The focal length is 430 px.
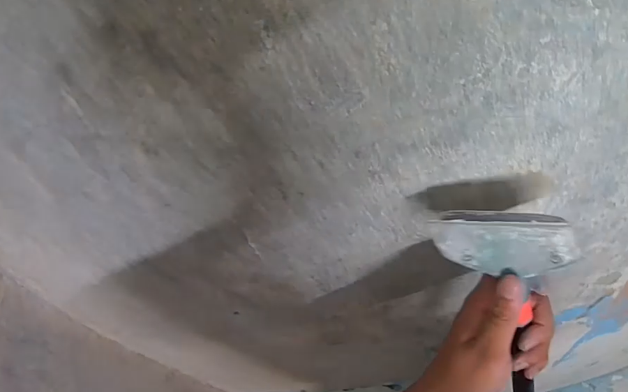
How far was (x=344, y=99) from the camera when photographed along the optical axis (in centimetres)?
23.8

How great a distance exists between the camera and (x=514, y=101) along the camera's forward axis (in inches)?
9.14

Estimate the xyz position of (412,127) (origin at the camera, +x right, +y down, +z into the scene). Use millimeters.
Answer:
(59, -42, 254)

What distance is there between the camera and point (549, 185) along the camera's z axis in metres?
0.298

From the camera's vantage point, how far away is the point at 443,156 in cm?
27.5

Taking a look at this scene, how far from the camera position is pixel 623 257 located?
1.344 feet

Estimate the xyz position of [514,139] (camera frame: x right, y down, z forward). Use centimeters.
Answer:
(13.1, -3.8, 26.0)

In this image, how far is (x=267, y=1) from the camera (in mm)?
189

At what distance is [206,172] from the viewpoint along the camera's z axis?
287 millimetres

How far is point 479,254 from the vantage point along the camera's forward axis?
27.1cm

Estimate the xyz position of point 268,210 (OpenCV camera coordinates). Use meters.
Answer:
(-0.035, 0.011, 0.325)

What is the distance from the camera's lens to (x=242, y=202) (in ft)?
1.038
